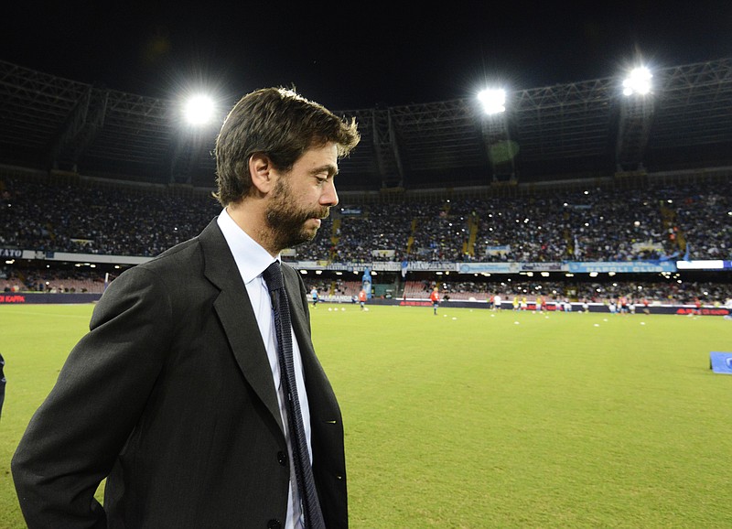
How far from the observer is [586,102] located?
39.7 meters

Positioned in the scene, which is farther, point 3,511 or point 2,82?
point 2,82

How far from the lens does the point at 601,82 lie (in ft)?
124

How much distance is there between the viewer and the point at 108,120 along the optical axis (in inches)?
1778

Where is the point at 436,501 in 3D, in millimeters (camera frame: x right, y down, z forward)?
(584, 1947, 3408)

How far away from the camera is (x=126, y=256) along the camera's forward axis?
161 feet

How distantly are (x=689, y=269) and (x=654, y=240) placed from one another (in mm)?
5154

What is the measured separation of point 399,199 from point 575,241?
2340 centimetres

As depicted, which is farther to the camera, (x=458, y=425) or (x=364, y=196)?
(x=364, y=196)

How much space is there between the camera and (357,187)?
60281 mm

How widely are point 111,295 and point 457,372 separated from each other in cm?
848

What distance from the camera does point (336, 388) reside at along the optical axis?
726cm

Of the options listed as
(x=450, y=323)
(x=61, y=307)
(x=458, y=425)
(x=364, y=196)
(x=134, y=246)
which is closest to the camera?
(x=458, y=425)

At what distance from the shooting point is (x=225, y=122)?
5.32ft

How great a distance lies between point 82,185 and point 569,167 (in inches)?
2415

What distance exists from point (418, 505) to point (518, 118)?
1844 inches

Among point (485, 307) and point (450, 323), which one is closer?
point (450, 323)

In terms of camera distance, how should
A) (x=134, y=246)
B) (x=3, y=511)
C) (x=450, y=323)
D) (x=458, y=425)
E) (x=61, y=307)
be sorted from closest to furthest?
(x=3, y=511), (x=458, y=425), (x=450, y=323), (x=61, y=307), (x=134, y=246)

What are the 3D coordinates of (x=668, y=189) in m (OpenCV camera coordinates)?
(34.76, -8.57, 47.59)

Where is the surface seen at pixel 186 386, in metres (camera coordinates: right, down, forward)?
(-0.55, 0.37, 1.27)

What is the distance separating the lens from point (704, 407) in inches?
251

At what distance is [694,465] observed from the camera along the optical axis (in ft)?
13.8

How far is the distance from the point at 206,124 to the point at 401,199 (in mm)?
27136
